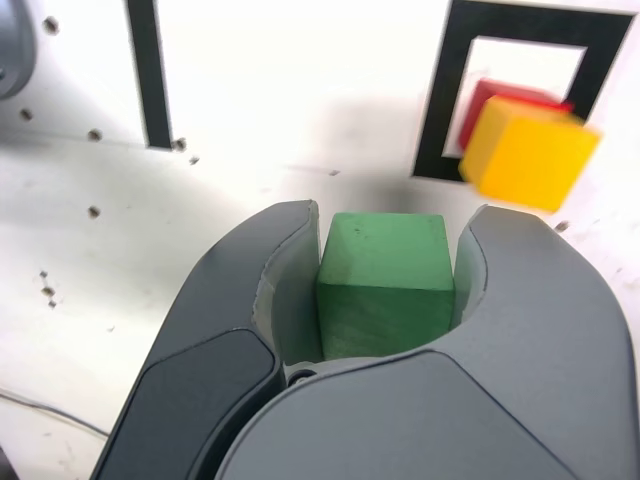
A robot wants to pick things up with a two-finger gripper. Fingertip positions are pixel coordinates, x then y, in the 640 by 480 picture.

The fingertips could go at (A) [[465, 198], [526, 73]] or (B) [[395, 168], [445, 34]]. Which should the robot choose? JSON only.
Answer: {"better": "A", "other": "misses"}

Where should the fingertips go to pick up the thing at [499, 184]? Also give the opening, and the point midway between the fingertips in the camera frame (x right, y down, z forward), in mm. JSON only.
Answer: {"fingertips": [[498, 203], [555, 85]], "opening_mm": 63, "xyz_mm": [106, -47, 198]}

